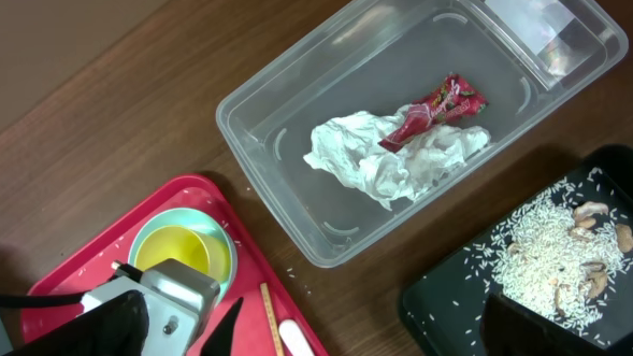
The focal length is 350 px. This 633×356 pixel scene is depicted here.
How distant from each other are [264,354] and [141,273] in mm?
228

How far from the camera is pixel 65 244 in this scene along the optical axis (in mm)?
442

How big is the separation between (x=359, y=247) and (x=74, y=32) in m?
0.504

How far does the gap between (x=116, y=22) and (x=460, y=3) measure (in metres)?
0.461

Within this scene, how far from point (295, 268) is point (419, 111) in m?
0.216

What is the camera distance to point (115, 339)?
0.261 feet

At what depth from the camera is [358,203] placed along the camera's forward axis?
0.388 metres

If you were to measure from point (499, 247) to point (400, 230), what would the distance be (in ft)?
0.331

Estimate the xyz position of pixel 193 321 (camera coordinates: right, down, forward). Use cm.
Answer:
(-6.6, 7.8, 18.7)

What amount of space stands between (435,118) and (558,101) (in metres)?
0.107

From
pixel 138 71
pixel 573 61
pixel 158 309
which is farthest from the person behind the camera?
pixel 138 71

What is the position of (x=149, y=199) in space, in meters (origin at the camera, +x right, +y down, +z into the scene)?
(-0.201, 0.026, 0.417)

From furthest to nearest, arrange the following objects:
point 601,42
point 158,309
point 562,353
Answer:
point 601,42 → point 158,309 → point 562,353

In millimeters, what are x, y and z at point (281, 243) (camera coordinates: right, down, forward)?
(-40, 75, 398)

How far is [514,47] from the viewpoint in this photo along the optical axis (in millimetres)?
387

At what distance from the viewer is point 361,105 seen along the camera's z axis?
16.08 inches

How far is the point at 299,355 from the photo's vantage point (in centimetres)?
36.5

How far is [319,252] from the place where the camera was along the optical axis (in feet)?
1.228

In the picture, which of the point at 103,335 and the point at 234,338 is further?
the point at 234,338

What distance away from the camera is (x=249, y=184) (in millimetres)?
417

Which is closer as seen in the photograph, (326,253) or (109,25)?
(326,253)

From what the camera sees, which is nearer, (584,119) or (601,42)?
(601,42)

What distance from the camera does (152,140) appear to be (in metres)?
0.450
